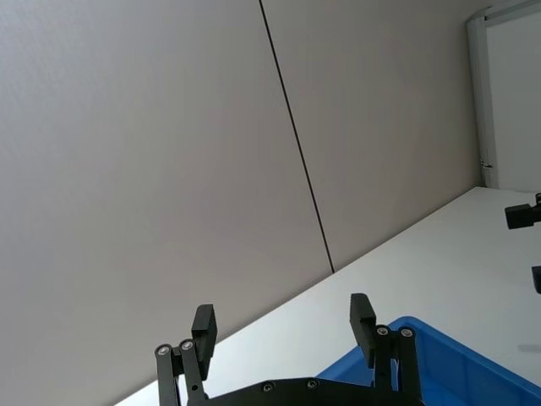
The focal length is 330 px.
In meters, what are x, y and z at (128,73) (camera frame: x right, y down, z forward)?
(-0.178, -0.156, 0.413)

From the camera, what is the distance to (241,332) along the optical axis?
1.703 ft

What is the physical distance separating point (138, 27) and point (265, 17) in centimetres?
18.1

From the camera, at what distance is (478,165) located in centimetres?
76.2

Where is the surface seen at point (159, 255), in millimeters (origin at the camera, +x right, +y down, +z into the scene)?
(-155, 79, 459)

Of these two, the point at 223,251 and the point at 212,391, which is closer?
the point at 212,391

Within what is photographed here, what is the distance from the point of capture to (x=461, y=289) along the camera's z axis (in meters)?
0.475

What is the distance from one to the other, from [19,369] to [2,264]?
0.430 feet

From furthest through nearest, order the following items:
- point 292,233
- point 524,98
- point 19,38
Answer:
1. point 524,98
2. point 292,233
3. point 19,38

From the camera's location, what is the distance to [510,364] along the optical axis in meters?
0.351

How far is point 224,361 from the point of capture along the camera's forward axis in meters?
0.472

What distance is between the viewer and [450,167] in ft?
2.371

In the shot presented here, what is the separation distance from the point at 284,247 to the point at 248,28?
33.9 centimetres

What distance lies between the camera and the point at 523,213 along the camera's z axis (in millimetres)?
278

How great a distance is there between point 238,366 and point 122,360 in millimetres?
160

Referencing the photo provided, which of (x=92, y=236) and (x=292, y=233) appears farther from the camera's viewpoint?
(x=292, y=233)

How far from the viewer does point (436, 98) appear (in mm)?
668

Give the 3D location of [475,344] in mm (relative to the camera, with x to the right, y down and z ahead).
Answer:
(238, 171, 385)

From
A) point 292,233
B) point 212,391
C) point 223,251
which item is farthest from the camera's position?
point 292,233

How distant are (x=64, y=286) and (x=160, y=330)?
0.462ft

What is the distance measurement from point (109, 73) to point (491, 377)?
50.4 cm

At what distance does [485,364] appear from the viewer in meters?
0.283
